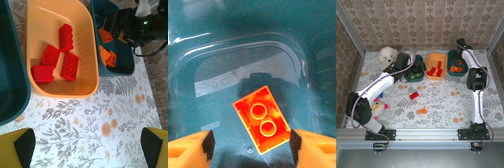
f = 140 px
In camera coordinates, the surface at (174, 65) has a depth of 4.9 inches.
Checking the surface at (332, 57) against the orange brick at pixel (262, 119), the one with less depth is the surface at (332, 57).
When the surface at (292, 77) and the surface at (271, 147) are compared by distance to the camera, the closer is the surface at (271, 147).
In this photo, of the surface at (320, 27) and the surface at (239, 113), the more distant one is the surface at (239, 113).
The camera is separated from the surface at (212, 145) by 3.5 inches.
